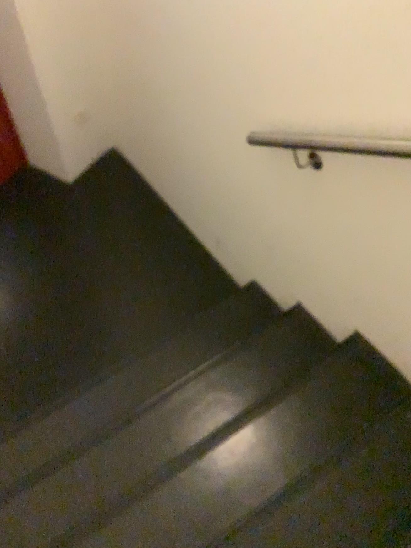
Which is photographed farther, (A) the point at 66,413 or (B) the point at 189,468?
(A) the point at 66,413

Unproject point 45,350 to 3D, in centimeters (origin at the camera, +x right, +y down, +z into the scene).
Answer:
(-73, 35, 232)

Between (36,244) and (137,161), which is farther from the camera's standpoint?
(137,161)

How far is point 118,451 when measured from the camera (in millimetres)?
1739

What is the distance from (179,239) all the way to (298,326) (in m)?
0.94

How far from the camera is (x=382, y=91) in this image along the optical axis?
3.84 feet

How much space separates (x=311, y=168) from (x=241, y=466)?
3.02 ft

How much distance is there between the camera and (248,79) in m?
1.58

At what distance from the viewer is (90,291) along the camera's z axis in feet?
8.21

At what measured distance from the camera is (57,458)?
1769 millimetres

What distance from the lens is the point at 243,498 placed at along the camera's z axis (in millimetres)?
1474

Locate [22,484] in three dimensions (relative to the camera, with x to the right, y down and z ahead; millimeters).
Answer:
(-616, 707, 1726)

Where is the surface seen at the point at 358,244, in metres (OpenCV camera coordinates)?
(0.47, -0.09, 1.55)

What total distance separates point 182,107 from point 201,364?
104cm

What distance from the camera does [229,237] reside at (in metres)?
2.33

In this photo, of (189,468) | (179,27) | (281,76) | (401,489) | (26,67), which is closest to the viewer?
(401,489)

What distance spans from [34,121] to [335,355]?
6.40ft

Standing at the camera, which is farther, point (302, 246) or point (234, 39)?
point (302, 246)

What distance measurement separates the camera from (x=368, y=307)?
1672mm

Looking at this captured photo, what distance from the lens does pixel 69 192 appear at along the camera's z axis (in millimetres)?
2890

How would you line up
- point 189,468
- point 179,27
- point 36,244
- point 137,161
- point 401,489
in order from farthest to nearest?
point 137,161 → point 36,244 → point 179,27 → point 189,468 → point 401,489

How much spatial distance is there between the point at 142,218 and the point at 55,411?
1.16 metres

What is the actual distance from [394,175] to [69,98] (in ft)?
6.19
